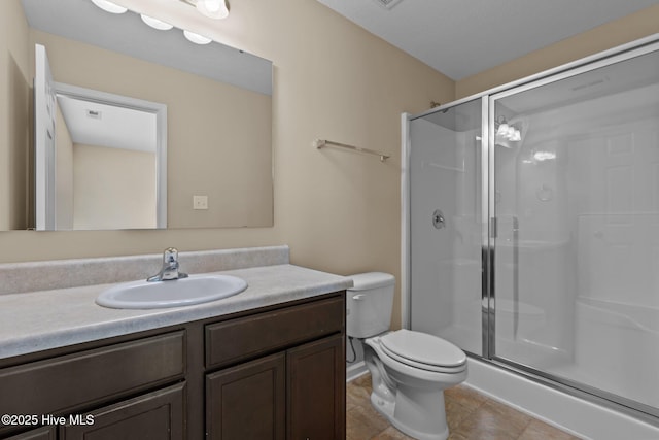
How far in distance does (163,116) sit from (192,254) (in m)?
0.61

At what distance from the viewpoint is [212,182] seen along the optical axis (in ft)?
4.85

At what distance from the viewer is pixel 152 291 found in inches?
45.9

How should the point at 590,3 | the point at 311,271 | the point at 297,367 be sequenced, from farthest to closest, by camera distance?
the point at 590,3 → the point at 311,271 → the point at 297,367

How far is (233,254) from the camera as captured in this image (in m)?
1.48

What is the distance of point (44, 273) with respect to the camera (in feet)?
3.56

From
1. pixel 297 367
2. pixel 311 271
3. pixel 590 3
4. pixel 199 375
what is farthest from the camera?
pixel 590 3

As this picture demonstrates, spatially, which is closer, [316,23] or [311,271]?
[311,271]

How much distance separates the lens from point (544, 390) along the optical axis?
5.69 feet

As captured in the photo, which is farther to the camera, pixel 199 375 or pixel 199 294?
pixel 199 294

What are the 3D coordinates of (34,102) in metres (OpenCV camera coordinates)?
(-1.03, -0.41, 1.09)

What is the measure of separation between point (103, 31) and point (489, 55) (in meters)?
2.47

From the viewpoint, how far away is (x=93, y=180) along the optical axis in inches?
47.2

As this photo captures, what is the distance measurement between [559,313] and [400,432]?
1277 millimetres

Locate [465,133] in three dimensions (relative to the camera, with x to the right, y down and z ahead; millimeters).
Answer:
(978, -620, 2232)

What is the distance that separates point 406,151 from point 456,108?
17.9 inches

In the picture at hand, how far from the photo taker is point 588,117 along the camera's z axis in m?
1.86

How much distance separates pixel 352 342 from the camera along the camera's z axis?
208 cm

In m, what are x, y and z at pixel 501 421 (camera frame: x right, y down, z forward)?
(0.93, 1.09, 1.68)

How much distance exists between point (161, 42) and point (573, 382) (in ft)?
8.78

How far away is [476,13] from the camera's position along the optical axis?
6.30 feet

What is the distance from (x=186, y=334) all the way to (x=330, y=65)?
171cm
